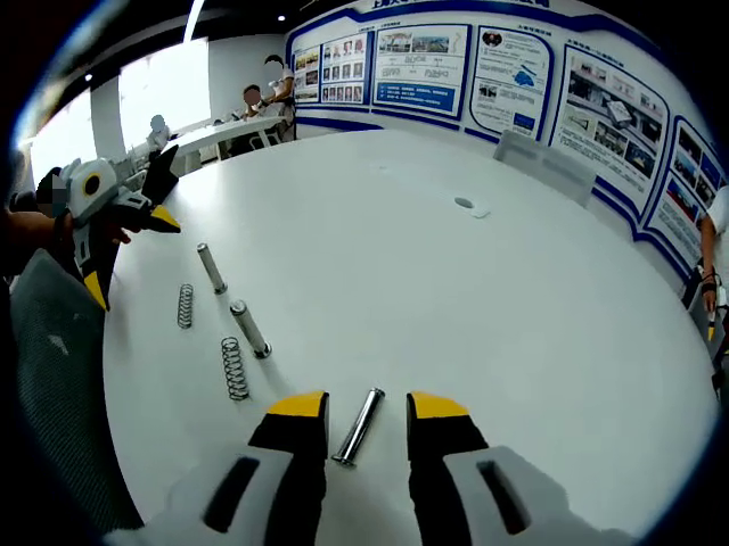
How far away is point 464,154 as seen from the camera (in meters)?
0.738

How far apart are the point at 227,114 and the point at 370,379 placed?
3.671 metres

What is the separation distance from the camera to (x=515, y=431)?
0.132 meters

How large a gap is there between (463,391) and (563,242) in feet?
1.262

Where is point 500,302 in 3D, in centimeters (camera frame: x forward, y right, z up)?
(23.0, 14.1, -2.2)

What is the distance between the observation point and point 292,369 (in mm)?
169

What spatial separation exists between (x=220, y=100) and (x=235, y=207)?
4.355 metres

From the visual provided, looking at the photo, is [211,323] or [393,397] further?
[211,323]

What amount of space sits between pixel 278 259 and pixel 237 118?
3.261 m

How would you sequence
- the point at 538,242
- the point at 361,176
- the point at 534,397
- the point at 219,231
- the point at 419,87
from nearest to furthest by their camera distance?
the point at 534,397 < the point at 219,231 < the point at 538,242 < the point at 361,176 < the point at 419,87

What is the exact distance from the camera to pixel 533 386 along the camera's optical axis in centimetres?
15.9

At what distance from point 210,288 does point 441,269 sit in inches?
10.17

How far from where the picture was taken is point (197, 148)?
1.395 metres

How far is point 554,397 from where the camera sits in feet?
0.486

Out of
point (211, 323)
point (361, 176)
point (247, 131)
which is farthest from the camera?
point (247, 131)

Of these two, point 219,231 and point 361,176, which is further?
point 361,176

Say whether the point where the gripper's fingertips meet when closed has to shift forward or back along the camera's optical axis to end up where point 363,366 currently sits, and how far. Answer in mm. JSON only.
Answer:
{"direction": "forward", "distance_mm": 50}

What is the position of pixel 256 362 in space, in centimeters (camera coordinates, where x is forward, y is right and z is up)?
(17.0, -8.9, -6.5)

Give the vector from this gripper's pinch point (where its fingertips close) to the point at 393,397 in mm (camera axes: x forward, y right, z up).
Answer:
(32, 14, -22)

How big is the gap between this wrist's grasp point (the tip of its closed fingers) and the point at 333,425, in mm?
48

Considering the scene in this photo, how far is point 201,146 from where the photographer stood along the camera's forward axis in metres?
1.404

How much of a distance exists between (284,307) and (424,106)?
2.461 metres

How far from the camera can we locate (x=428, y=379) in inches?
6.65

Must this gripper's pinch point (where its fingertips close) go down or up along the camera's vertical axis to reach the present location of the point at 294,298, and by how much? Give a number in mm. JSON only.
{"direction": "up", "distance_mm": 45}

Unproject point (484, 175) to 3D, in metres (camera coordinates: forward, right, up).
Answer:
(0.562, 0.318, 0.290)

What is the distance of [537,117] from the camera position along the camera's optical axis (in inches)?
45.79

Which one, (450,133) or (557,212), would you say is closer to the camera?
(557,212)
